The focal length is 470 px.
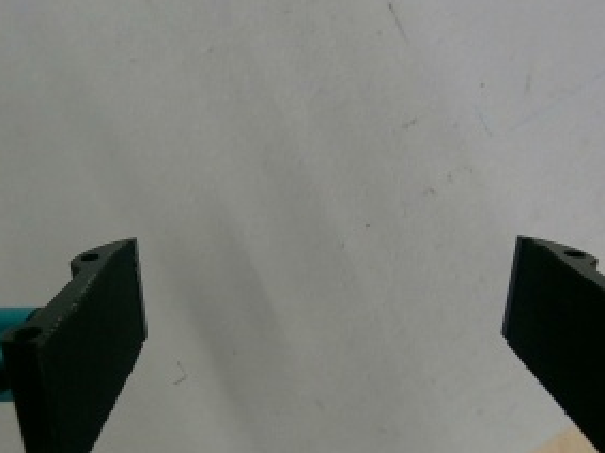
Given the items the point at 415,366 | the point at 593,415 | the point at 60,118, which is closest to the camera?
the point at 593,415

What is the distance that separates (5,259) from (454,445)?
0.182 meters

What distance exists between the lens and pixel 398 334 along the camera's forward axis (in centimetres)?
18.1

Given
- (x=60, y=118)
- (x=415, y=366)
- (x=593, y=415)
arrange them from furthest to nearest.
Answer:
(x=415, y=366)
(x=60, y=118)
(x=593, y=415)

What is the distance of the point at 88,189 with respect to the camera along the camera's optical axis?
6.25 inches

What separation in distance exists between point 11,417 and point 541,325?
16.6cm

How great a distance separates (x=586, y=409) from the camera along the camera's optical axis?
8.1cm

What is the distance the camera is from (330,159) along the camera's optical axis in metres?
0.175

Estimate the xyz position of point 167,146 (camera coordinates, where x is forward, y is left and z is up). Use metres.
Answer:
(0.164, 0.048, 0.029)

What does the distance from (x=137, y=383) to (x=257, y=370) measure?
43mm

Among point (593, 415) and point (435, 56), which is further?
point (435, 56)

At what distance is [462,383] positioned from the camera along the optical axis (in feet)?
0.610

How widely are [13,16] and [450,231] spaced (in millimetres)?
176

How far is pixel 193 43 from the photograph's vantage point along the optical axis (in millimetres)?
165

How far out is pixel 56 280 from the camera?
0.157 metres

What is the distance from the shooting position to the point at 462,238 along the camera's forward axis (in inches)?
7.32

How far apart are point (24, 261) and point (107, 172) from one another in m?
0.042

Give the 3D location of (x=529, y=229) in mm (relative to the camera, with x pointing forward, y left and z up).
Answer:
(191, -91, -1)

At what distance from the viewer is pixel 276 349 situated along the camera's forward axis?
6.75 inches

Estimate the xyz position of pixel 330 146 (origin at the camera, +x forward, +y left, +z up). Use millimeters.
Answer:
(175, -10, 30)

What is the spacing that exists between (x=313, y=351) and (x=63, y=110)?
0.125m

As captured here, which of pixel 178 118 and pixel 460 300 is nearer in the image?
pixel 178 118
